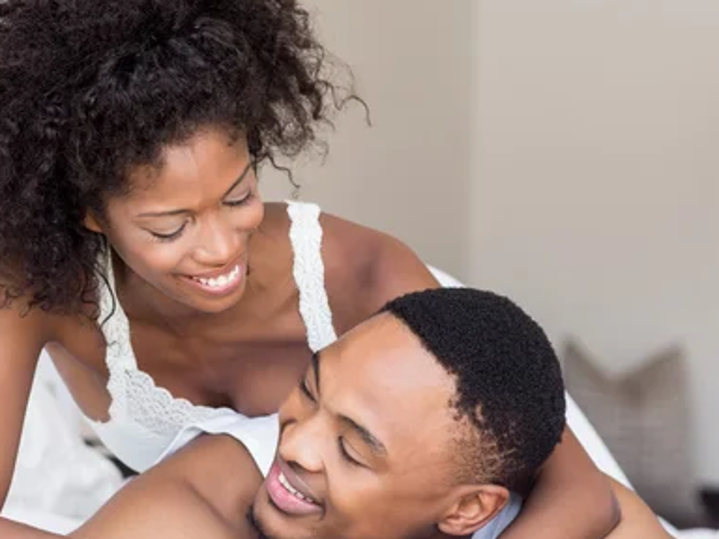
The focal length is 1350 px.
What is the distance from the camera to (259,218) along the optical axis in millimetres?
1317

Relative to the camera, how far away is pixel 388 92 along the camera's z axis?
12.9 feet

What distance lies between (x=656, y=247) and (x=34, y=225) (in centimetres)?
292

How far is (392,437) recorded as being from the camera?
1159 mm

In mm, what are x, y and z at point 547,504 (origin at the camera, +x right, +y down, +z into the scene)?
(173, 217, 1253)

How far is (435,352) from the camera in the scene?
3.87ft

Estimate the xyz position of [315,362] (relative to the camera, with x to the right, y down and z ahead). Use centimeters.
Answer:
(-4, 8, 123)

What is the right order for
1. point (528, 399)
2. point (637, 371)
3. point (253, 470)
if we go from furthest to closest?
point (637, 371), point (253, 470), point (528, 399)

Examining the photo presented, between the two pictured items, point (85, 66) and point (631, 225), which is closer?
point (85, 66)

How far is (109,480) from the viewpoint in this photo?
214 centimetres

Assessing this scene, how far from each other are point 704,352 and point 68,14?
2956 millimetres

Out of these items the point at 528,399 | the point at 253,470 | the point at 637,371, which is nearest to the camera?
the point at 528,399

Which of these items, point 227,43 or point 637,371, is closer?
point 227,43

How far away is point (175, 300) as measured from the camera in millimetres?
1490

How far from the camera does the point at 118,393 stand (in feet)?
5.03

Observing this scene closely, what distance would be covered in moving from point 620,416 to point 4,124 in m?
2.77

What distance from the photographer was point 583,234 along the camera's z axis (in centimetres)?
418

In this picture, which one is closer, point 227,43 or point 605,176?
point 227,43

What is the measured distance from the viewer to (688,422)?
12.6 feet

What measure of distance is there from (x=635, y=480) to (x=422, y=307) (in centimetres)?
268

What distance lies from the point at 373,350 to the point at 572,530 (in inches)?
9.9

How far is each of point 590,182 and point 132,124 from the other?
9.97ft

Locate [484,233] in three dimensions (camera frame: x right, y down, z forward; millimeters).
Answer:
(400, -117, 4369)
